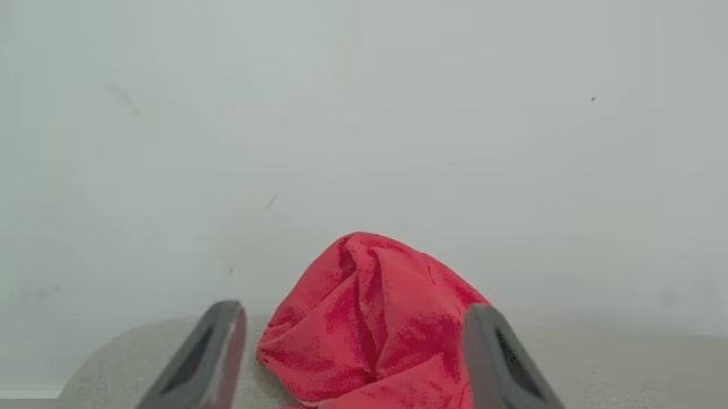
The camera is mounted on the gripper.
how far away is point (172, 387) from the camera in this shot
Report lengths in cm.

8.3 centimeters.

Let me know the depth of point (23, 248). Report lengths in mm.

564 millimeters.

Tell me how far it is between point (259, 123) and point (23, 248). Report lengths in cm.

27.7 centimeters.

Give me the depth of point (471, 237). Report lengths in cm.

73.1 centimeters.

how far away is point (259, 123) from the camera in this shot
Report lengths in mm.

591 millimeters.

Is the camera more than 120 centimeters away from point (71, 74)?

No.

